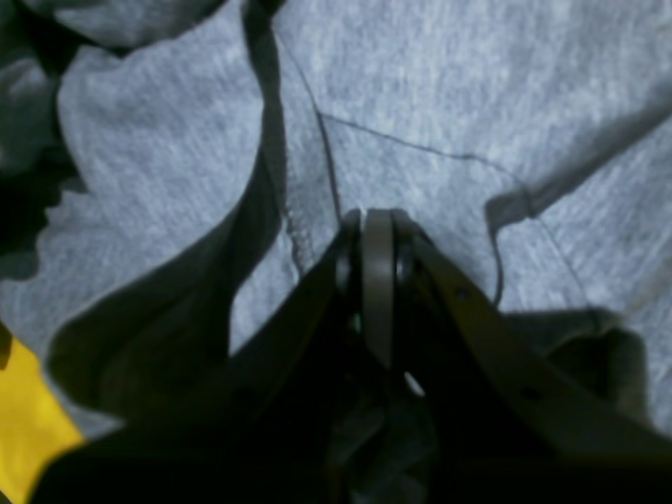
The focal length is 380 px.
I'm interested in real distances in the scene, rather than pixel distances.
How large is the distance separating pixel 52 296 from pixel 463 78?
156 millimetres

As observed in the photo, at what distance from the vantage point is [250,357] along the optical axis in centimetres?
6.7

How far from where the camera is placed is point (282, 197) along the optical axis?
0.393 feet

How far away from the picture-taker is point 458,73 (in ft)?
0.35

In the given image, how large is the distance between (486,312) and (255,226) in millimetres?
76

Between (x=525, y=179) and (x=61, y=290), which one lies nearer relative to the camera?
(x=525, y=179)

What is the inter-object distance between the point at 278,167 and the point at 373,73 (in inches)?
1.60

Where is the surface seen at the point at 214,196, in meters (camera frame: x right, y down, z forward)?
(-0.034, -0.016, 0.116)

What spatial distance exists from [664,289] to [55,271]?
199 millimetres

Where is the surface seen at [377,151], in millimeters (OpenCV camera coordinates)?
(13, -31, 116)

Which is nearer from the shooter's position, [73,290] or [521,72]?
[521,72]

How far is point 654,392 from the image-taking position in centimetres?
10.2

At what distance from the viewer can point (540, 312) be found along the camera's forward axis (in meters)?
0.10

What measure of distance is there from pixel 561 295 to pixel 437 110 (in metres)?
0.06

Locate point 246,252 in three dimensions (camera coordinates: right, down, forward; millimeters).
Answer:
(-28, 0, 125)

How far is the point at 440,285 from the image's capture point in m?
0.08

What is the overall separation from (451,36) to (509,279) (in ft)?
0.23

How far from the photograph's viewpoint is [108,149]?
0.390 feet

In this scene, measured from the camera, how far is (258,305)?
125mm

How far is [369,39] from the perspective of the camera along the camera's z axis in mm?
116
